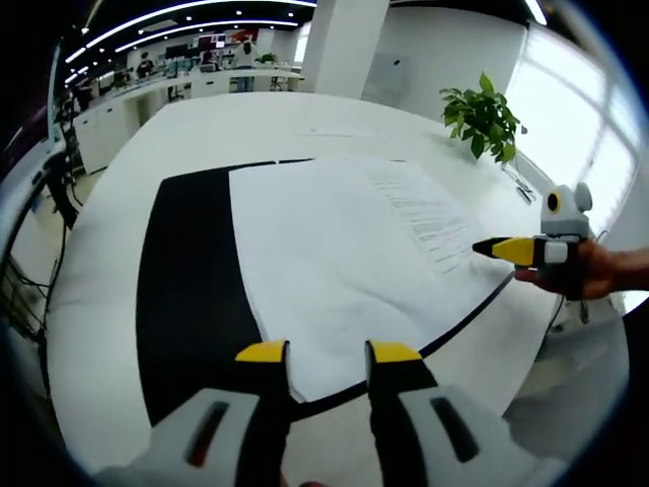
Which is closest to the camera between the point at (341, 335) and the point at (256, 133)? point at (341, 335)
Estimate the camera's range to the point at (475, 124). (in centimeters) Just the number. 57.9
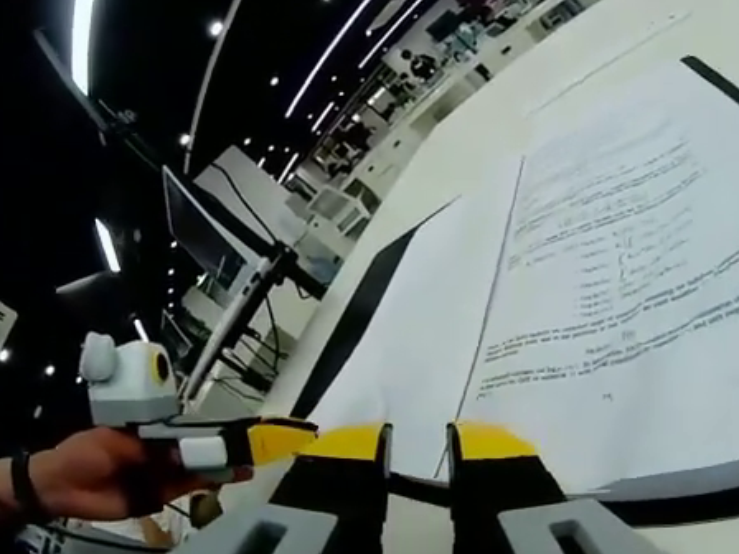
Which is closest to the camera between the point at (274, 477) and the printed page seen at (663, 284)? printed page seen at (663, 284)
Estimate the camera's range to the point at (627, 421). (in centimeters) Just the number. 8.2
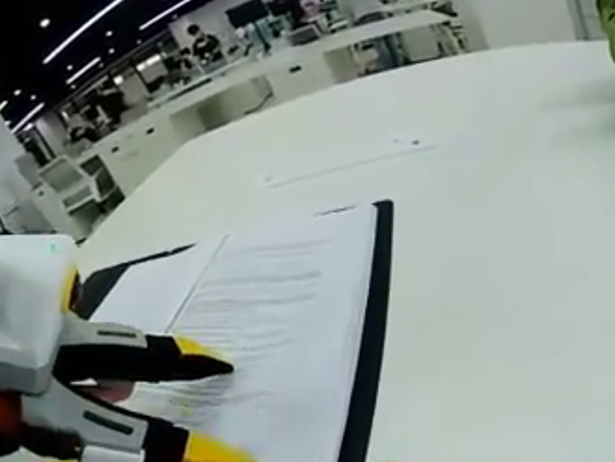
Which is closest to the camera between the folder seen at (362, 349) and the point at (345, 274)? folder seen at (362, 349)
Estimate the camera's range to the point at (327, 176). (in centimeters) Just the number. 54.1
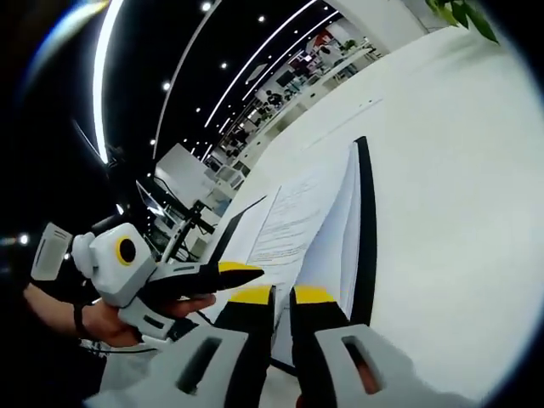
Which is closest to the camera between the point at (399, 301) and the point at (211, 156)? point at (399, 301)
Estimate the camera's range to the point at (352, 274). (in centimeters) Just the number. 12.6
